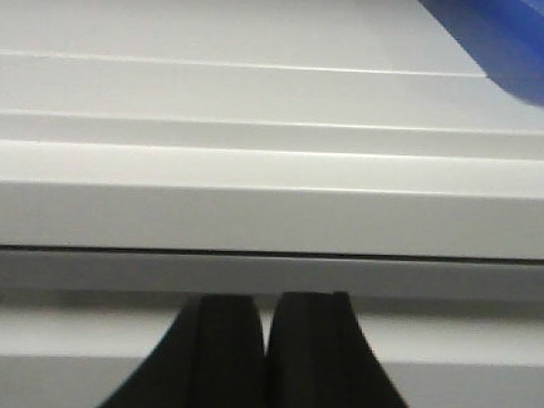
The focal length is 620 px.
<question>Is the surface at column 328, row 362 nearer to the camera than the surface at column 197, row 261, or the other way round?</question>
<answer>the surface at column 328, row 362</answer>
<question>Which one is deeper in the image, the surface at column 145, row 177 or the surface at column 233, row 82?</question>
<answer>the surface at column 233, row 82</answer>
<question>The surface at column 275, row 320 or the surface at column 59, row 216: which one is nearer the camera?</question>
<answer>the surface at column 275, row 320</answer>
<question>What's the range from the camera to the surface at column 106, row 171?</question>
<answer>18.2 centimeters</answer>
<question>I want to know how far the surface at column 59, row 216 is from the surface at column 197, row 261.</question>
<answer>4.4 centimeters</answer>
